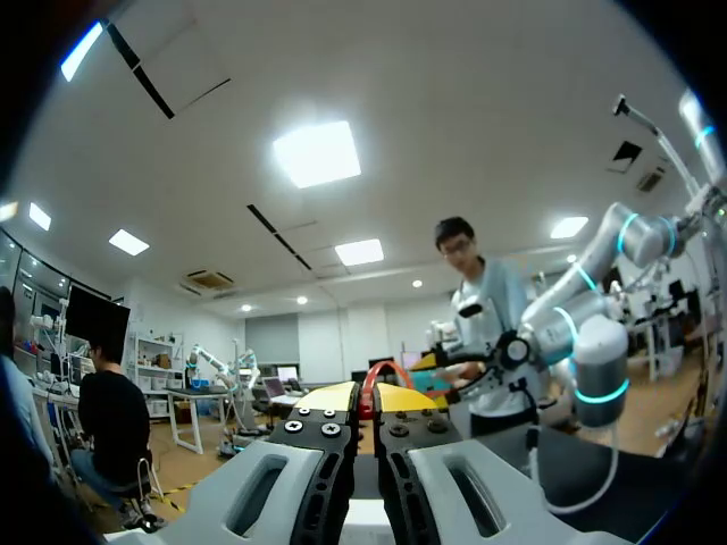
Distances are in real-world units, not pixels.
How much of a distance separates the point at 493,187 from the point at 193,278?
4606mm

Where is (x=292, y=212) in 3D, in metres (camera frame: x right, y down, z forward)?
(-0.803, -0.712, 2.375)

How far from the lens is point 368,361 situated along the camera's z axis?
465.0cm

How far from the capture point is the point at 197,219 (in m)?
2.101

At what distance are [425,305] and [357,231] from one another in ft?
8.439

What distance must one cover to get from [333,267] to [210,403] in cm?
392.1

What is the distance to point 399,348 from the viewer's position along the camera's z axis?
4634 mm

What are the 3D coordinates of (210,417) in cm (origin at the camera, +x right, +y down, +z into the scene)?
(-314.0, 271.7, 343.9)

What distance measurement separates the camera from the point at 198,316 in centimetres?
419.8

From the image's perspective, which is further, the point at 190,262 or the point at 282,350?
the point at 282,350

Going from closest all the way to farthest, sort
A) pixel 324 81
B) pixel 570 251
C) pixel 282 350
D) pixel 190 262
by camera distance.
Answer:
pixel 324 81 → pixel 190 262 → pixel 570 251 → pixel 282 350

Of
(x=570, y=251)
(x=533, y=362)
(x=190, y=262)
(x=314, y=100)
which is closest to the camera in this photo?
(x=533, y=362)

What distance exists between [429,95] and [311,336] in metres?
4.893

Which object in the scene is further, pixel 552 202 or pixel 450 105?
pixel 552 202

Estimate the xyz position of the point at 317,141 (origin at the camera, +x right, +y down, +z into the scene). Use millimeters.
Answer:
(-378, -1025, 1532)

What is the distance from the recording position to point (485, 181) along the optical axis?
84.64 inches

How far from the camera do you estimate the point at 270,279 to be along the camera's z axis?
12.712 feet

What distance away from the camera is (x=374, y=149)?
5.732 ft

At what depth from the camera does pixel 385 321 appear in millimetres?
4857

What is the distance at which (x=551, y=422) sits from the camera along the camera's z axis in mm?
1388

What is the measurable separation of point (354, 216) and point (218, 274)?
2480mm

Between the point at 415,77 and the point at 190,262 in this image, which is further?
the point at 190,262

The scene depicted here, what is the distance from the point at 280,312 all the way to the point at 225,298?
4.561 ft
